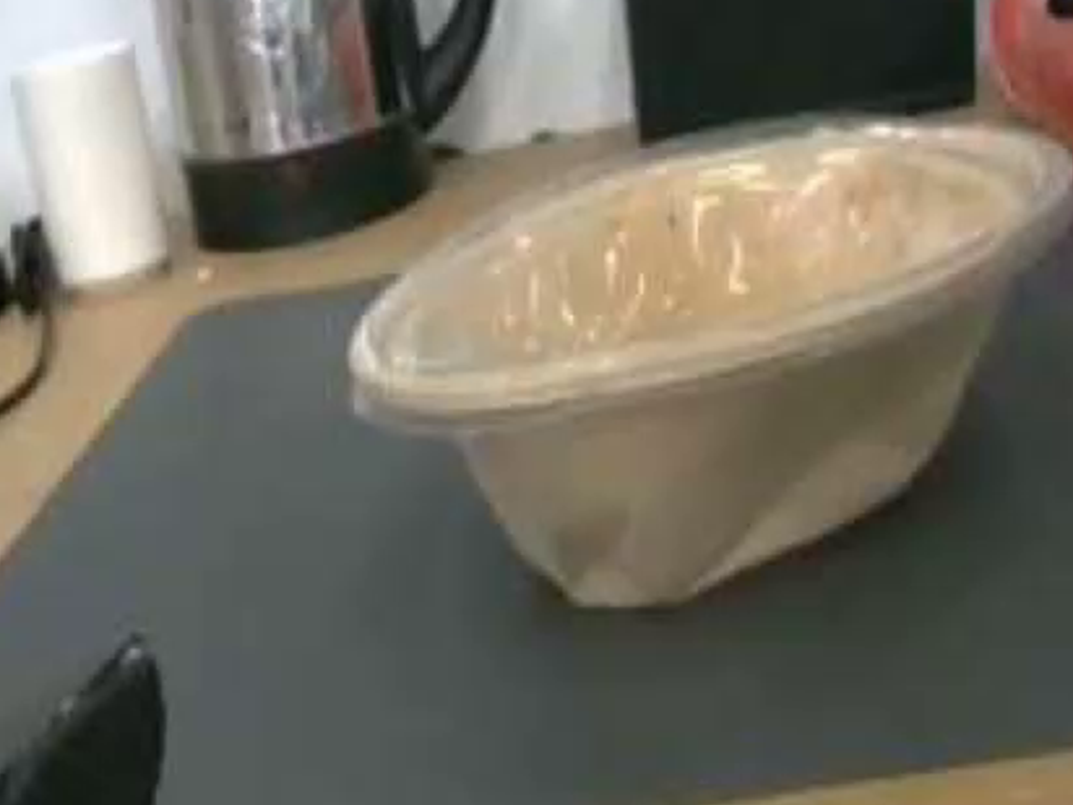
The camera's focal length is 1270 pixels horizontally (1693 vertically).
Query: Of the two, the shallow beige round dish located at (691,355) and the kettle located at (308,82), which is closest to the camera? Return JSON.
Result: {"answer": "shallow beige round dish"}
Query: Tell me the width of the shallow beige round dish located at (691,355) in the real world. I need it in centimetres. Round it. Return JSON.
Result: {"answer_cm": 17}
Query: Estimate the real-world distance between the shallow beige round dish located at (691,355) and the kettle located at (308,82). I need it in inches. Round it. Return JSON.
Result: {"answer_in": 19}
